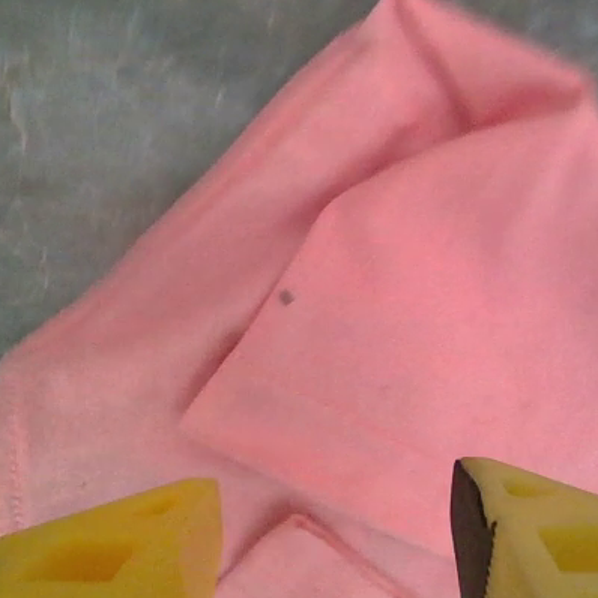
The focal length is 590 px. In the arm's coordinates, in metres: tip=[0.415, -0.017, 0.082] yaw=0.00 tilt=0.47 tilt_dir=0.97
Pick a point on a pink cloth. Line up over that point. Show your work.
Pink cloth: pixel (422, 271)
Going straight down, the gripper lands at: (271, 391)
Error right in the picture ~ 0.041 m
Error up in the picture ~ 0.030 m
Picture right, in the arm's axes = (cos(yaw), sin(yaw)) = (cos(0.00), sin(0.00)) = (1.000, 0.000)
Picture up, in the arm's axes = (-sin(yaw), cos(yaw)) = (0.000, 1.000)
Move = error right * picture right + error up * picture up = 0.041 * (1.000, 0.000) + 0.030 * (0.000, 1.000) = (0.041, 0.030) m
New position = tip + move = (0.415, -0.017) + (0.041, 0.030) = (0.456, 0.013) m
Distance to move = sqrt(0.041**2 + 0.030**2) = 0.051 m
Lined up already (within 0.02 m)? 0.051 >= 0.02, so no
